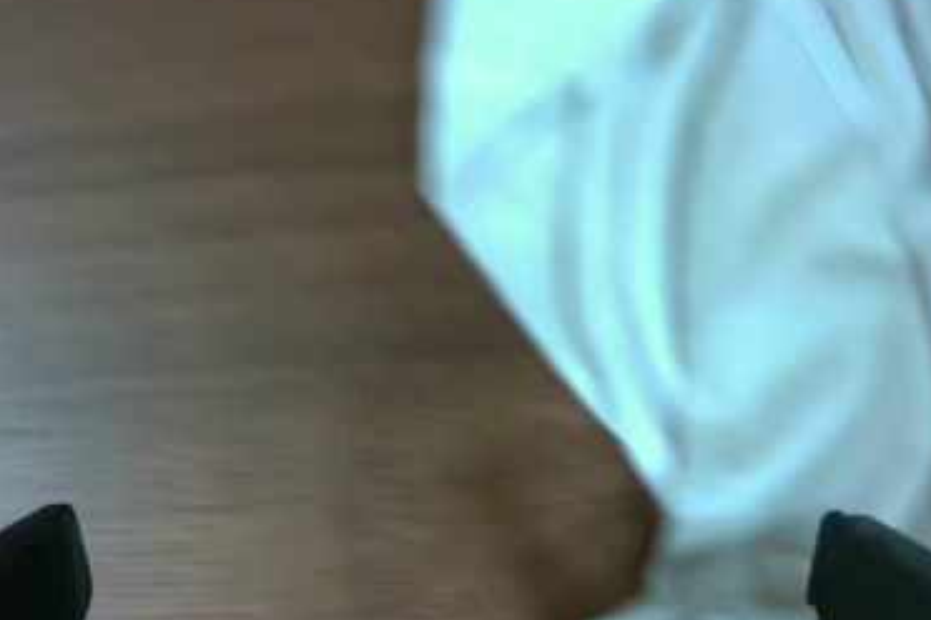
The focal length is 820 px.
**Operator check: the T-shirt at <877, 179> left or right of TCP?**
Right for the T-shirt at <877, 179>.

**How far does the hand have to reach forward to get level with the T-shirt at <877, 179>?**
0.078 meters forward.

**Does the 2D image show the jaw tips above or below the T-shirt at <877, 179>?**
The jaw tips appear below the T-shirt at <877, 179> in the 2D image.

